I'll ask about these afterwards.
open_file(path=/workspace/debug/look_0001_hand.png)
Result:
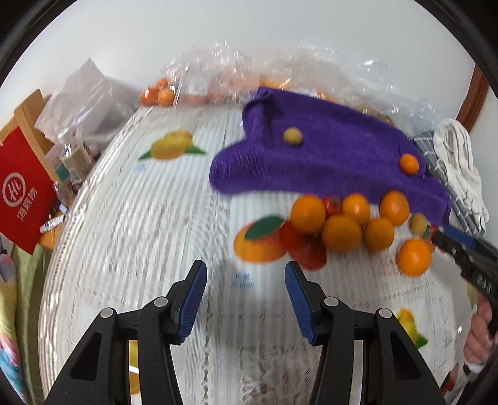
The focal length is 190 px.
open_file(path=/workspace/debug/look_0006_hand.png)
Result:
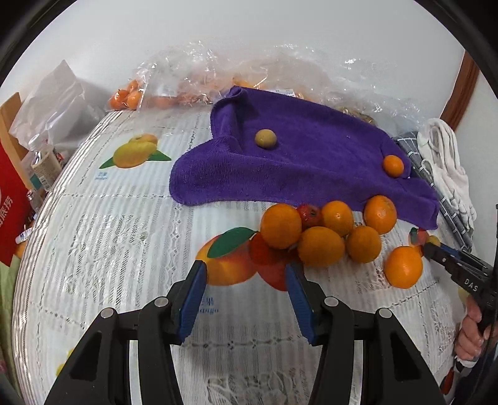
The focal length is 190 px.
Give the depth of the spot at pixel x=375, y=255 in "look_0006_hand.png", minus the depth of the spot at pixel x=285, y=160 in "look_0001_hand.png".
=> -3.2 cm
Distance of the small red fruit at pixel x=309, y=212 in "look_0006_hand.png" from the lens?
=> approximately 15.1 cm
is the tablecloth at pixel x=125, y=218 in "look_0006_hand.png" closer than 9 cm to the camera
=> nope
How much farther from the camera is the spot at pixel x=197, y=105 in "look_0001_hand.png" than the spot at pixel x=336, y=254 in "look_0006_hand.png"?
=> 15.4 cm
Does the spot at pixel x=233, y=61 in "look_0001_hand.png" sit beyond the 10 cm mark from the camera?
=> yep
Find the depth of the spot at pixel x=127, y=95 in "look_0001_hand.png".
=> approximately 37.3 cm
